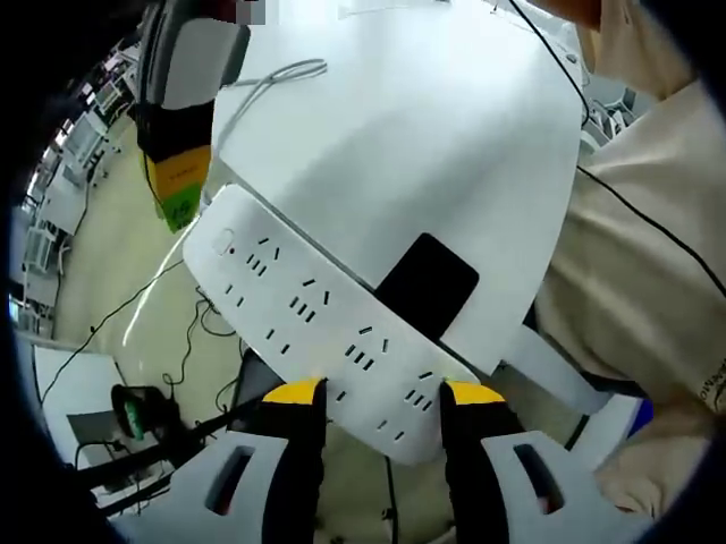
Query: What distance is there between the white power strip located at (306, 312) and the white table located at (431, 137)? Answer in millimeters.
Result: Approx. 175 millimeters.
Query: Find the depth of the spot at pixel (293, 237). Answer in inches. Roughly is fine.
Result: Approx. 5 inches.
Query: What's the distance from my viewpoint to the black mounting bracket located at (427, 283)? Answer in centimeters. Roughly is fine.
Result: Approx. 15 centimeters.
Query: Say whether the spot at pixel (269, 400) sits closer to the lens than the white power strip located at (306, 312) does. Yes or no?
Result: Yes.
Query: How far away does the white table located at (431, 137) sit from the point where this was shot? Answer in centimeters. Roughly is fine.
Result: Approx. 18 centimeters.
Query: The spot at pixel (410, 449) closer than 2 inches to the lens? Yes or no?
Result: No.
